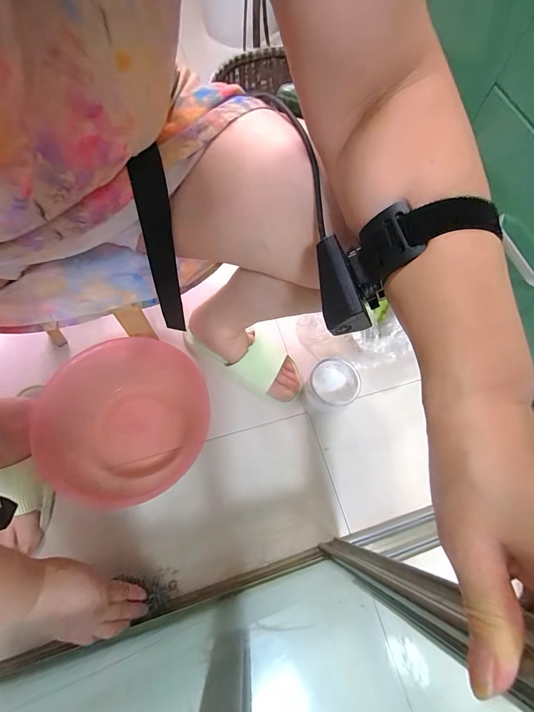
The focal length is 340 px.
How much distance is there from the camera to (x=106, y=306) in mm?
488

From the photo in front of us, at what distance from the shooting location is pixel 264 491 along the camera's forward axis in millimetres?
569

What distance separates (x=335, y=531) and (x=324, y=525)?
20 mm

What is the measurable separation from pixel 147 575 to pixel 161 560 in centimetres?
2.5

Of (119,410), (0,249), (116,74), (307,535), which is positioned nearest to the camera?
(116,74)

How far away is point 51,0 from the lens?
15.6 centimetres

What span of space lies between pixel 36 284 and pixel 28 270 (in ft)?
0.065

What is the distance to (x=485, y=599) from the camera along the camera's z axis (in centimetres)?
14.7

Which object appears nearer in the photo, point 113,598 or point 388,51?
point 388,51

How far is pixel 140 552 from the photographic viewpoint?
51.2 centimetres

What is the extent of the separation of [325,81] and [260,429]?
494 mm

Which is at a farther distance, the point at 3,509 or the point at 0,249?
the point at 3,509

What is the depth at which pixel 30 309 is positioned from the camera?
0.462 m

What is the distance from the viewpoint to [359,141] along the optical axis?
8.67 inches

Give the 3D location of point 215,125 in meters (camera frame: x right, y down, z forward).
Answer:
(-0.048, -0.214, 0.315)

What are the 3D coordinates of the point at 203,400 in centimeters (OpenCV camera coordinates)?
(-9.8, 6.9, 52.5)

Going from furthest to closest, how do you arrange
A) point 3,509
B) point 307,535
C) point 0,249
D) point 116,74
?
point 307,535
point 3,509
point 0,249
point 116,74

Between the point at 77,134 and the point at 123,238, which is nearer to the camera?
the point at 77,134

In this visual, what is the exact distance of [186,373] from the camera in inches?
22.04

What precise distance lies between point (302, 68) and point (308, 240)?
4.63 inches

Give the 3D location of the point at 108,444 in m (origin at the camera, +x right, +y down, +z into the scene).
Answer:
(-0.267, 0.148, 0.569)

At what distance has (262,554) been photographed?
52.9 cm

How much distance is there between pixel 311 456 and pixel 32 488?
0.439 m
